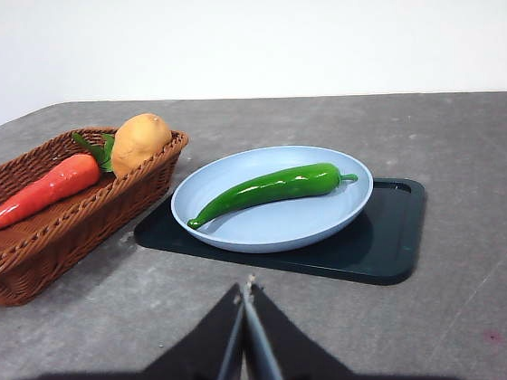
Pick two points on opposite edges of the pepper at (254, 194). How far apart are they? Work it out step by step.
Physical size ≈ 14.0 cm
Edges: (203, 208), (340, 172)
Apparent size = √((340 - 203)² + (208 - 172)²) = 142 px
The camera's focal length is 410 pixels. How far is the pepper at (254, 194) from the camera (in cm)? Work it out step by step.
Distance from the camera = focal length × physical size / apparent size = 410 × 14.0 / 142 = 40.4 cm
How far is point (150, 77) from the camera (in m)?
0.83
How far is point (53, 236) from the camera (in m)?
0.32
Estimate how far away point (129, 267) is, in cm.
37.3
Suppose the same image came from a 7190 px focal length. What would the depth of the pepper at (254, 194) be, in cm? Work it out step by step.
Distance from the camera = focal length × physical size / apparent size = 7190 × 14.0 / 142 = 708.9 cm
